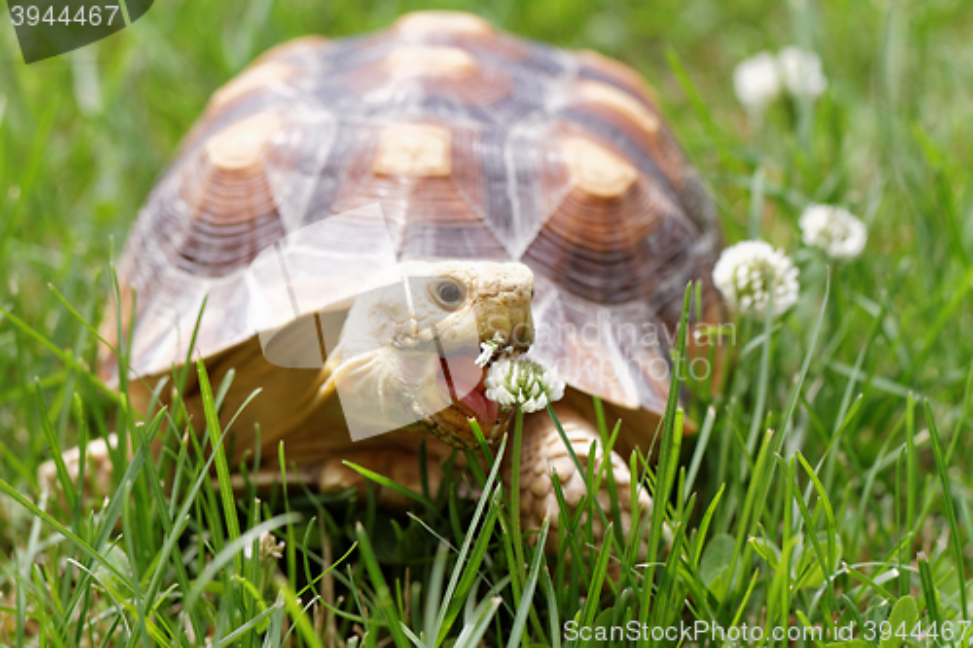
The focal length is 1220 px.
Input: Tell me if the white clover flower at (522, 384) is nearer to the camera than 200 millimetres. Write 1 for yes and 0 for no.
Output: 0
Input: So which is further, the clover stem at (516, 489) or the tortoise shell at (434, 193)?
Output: the tortoise shell
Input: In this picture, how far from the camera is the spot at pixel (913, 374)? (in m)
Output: about 0.351 metres
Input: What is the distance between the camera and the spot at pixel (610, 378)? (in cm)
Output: about 30.6 centimetres
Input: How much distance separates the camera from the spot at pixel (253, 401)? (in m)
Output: about 0.312 metres
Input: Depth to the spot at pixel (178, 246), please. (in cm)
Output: about 33.9 centimetres
